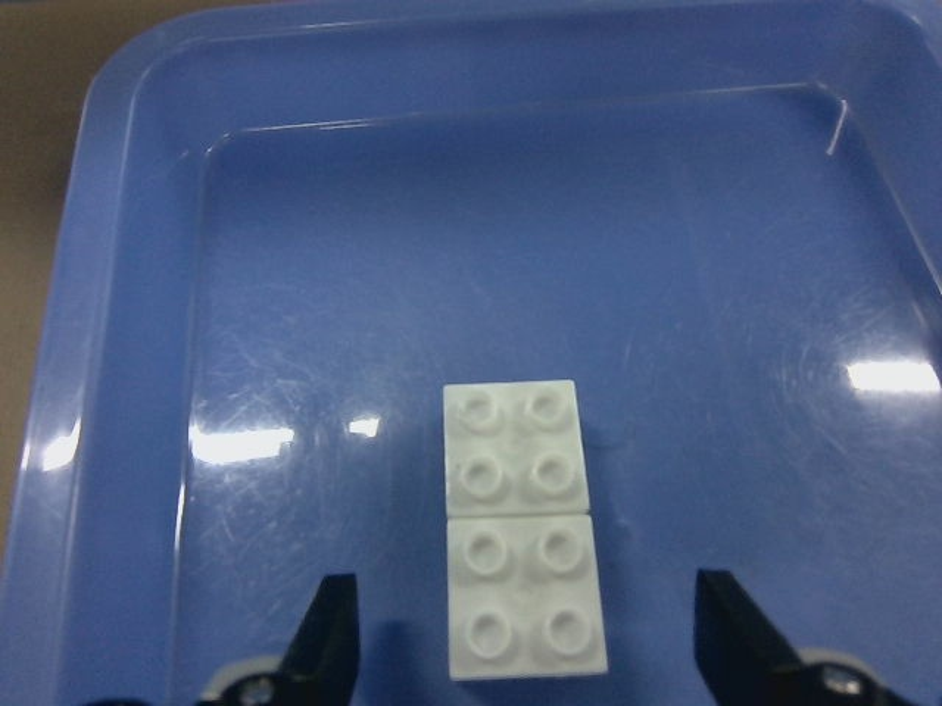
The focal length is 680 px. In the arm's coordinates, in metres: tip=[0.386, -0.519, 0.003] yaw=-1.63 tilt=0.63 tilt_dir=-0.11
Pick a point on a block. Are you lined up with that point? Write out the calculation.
Block: pixel (524, 606)
Spot straight below the gripper: (524, 599)
Offset right in the image ≈ -0.001 m
Offset up in the image ≈ -0.005 m
Image right, in the arm's axes = (cos(yaw), sin(yaw)) = (cos(-1.63), sin(-1.63)) = (-0.059, -0.998)
Image up, in the arm's axes = (-sin(yaw), cos(yaw)) = (0.998, -0.059)
Move = offset right × image right + offset up × image up = -0.001 × (-0.059, -0.998) + (-0.005) × (0.998, -0.059) = (-0.005, 0.001) m
New position = tip + move = (0.386, -0.519) + (-0.005, 0.001) = (0.381, -0.518) m
Length of the move = √((-0.005)² + 0.001²) = 0.005 m
Lined up (within 0.02 m)? 0.005 < 0.02, so yes
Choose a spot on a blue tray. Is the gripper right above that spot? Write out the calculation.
Blue tray: pixel (342, 209)
Spot straight below the gripper: (524, 599)
Offset right in the image ≈ -0.050 m
Offset up in the image ≈ 0.116 m
Image right, in the arm's axes = (cos(yaw), sin(yaw)) = (cos(-1.63), sin(-1.63)) = (-0.059, -0.998)
Image up, in the arm's axes = (-sin(yaw), cos(yaw)) = (0.998, -0.059)
Move = offset right × image right + offset up × image up = -0.050 × (-0.059, -0.998) + 0.116 × (0.998, -0.059) = (0.119, 0.043) m
New position = tip + move = (0.386, -0.519) + (0.119, 0.043) = (0.505, -0.476) m
Length of the move = √(0.119² + 0.043²) = 0.127 m
Lined up (within 0.02 m)? 0.127 ≥ 0.02, so no
